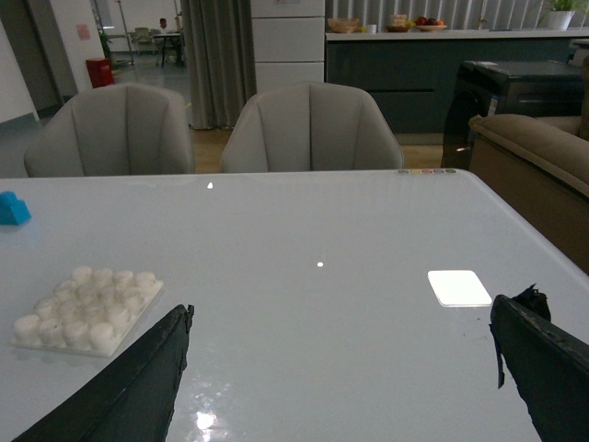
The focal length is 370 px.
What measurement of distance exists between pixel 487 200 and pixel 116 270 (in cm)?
70.4

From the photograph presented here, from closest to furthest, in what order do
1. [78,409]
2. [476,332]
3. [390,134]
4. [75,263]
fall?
1. [78,409]
2. [476,332]
3. [75,263]
4. [390,134]

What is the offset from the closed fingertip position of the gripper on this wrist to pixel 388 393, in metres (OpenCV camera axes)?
(0.088, 0.149, 0.270)

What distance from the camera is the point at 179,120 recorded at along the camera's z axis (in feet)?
3.16

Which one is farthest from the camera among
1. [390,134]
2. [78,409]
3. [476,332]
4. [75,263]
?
[390,134]

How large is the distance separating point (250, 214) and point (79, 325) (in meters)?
0.37

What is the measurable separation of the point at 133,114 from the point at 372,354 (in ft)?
2.98

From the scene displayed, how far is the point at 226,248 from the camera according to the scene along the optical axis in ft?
2.00

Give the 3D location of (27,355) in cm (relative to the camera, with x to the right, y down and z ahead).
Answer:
(-30.5, 14.8, 41.3)

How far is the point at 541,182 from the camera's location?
1.22 meters

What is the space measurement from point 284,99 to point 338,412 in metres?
0.82

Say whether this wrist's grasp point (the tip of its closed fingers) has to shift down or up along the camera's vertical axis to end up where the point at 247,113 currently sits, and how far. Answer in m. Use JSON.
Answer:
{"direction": "up", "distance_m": 0.321}

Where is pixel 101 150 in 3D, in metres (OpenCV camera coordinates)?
(-0.551, -0.214, 1.038)

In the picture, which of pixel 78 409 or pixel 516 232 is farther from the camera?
pixel 516 232

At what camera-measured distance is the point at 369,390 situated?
37.4 centimetres

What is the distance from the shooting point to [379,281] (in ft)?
1.73

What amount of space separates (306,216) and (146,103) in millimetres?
601

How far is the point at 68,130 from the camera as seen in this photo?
103.1cm

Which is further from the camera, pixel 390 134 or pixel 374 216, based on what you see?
pixel 390 134

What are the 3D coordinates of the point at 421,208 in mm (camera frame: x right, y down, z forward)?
(249, -33, 722)

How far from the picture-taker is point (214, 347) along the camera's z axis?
42.3 centimetres

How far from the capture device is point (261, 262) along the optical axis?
57.2 centimetres

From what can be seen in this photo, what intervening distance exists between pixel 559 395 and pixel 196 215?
0.69 m

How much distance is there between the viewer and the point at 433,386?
0.38 m

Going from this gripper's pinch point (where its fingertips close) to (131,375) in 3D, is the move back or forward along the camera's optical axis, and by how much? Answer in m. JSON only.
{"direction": "back", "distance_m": 0.028}

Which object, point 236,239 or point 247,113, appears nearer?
point 236,239

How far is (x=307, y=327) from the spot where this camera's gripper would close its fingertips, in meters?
0.37
